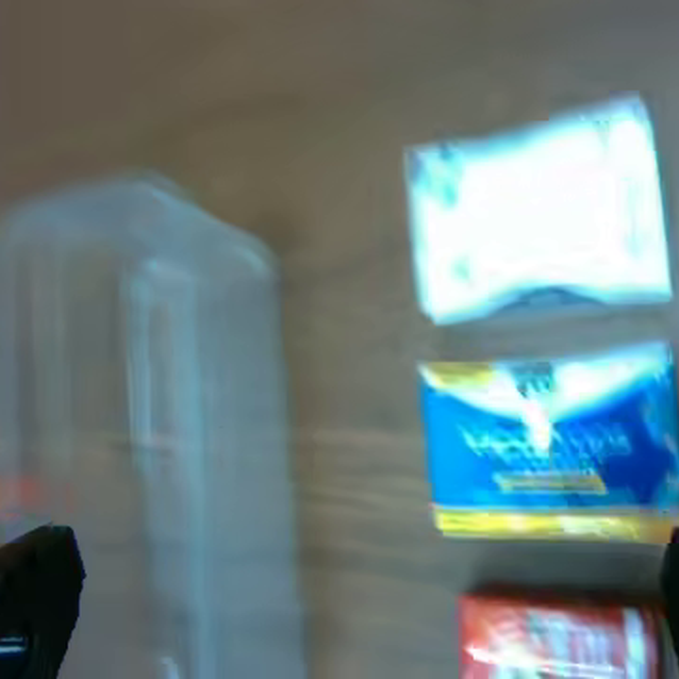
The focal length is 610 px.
the container @ (131, 361) along-axis distance ahead of gripper:
302mm
